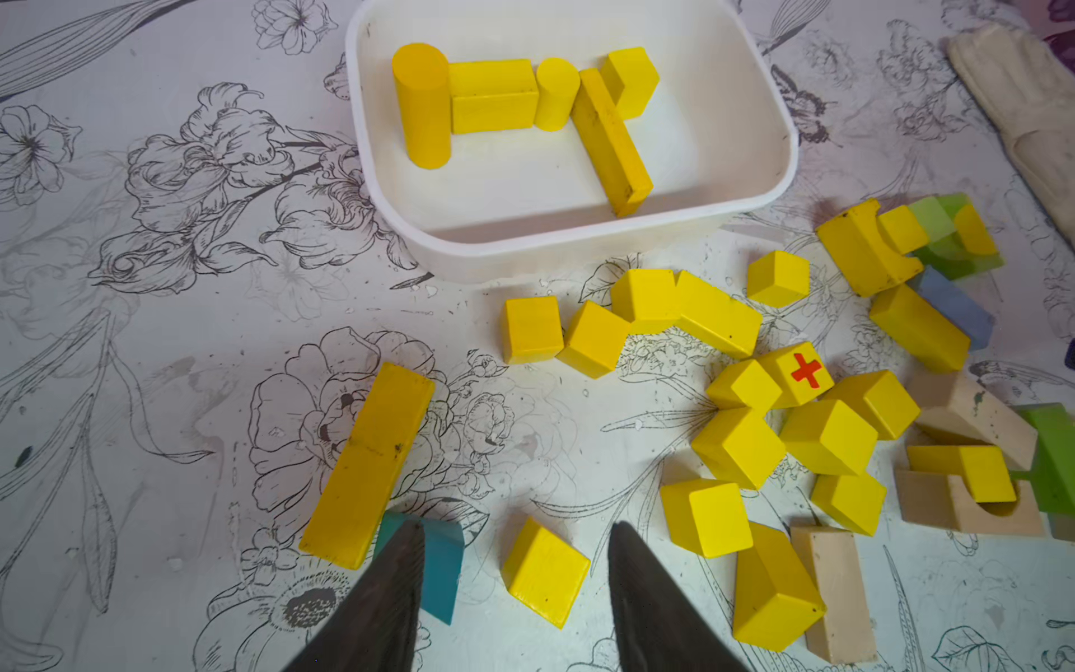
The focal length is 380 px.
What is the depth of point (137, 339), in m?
0.20
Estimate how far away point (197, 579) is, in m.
0.18
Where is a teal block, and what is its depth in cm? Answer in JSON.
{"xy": [445, 542], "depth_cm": 16.7}
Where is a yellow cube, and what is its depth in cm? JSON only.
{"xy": [543, 572], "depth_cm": 17.4}
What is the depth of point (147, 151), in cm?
23.0
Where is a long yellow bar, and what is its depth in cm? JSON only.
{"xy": [349, 512], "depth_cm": 18.2}
